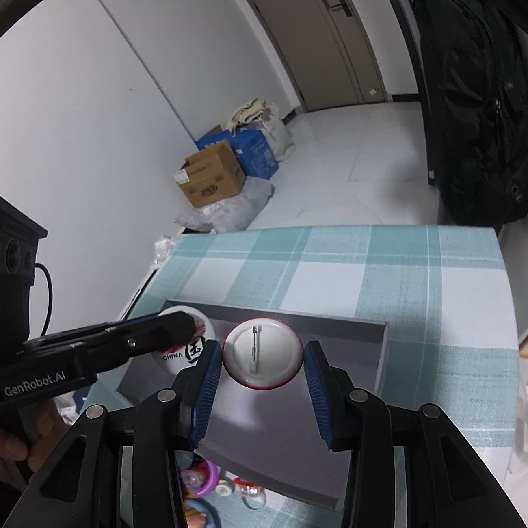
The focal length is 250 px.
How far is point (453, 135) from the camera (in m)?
0.228
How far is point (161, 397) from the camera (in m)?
0.074
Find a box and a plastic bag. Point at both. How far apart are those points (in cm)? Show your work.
Box: at (210, 176), depth ≈ 102.4 cm
Plastic bag: at (235, 213), depth ≈ 104.2 cm
Difference across the image ≈ 20.6 cm
Depth difference = 104.2 − 102.4 = 1.8 cm
Straight-line distance = √(difference across the image² + depth difference²) = √(20.6² + 1.8²) = 20.7 cm
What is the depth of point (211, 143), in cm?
114.8
